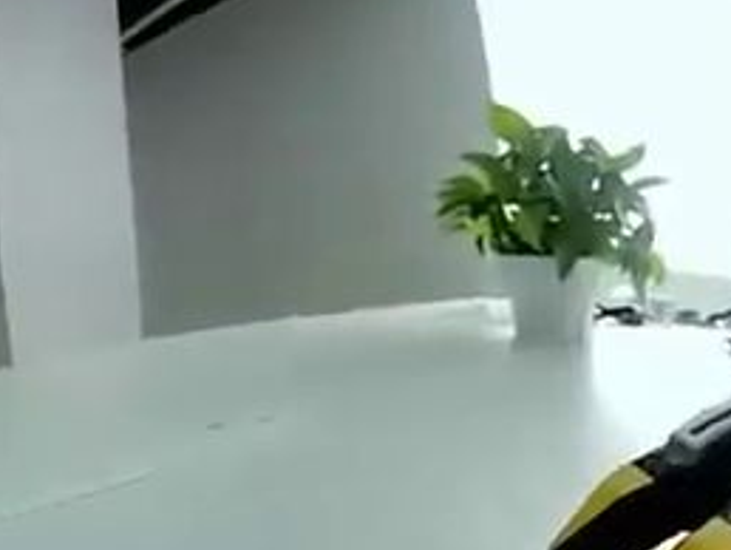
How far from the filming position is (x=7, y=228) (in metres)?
2.355

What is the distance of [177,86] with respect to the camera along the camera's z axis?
339.6cm

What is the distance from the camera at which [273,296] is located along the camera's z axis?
3.081m

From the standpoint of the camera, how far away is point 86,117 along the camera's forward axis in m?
2.664

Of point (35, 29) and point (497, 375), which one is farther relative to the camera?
point (35, 29)

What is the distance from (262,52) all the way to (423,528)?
10.131 ft

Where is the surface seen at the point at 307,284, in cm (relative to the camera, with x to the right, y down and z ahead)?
(-28.3, 5.1, 294.8)

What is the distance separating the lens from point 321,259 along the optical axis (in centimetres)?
288.6

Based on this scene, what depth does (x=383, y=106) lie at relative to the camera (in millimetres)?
2643

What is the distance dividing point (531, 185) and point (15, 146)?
93.56 inches

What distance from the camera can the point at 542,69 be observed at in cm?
232.9

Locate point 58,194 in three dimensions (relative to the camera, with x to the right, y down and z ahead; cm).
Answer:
(-138.5, -44.5, 255.0)

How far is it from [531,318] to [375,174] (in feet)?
6.150

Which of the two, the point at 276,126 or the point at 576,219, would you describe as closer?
the point at 576,219

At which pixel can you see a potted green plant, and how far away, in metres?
[553, 211], 0.855 metres

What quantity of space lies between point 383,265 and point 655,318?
151.0 centimetres

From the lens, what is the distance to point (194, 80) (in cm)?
331.6

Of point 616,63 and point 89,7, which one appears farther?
point 89,7
